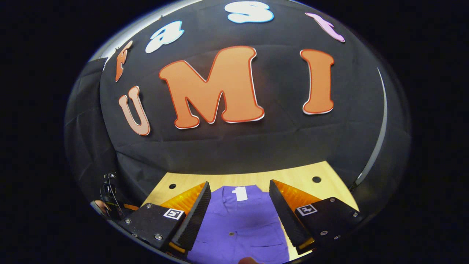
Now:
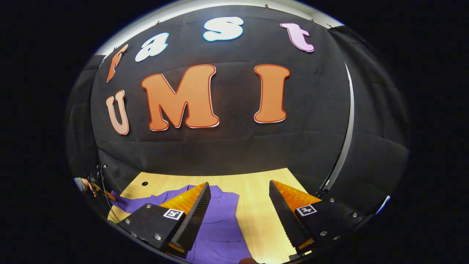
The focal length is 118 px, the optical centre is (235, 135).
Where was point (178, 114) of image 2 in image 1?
[212, 106]
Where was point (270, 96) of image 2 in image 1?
[318, 85]
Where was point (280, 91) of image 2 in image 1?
[326, 79]
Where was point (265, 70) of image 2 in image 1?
[311, 55]
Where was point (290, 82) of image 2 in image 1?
[334, 70]
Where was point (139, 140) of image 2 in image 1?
[163, 140]
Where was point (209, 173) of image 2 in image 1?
[246, 170]
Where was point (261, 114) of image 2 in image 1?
[310, 104]
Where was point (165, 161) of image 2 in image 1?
[196, 160]
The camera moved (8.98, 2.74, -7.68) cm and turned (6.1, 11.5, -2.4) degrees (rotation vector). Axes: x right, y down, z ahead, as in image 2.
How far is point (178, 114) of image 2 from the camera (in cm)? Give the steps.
Same point in image 1: (212, 106)
Lens distortion: too large to triangulate
Depth ≈ 45.6 cm
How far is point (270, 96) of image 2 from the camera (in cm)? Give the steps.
Same point in image 1: (318, 85)
Lens distortion: too large to triangulate
Depth ≈ 46.8 cm
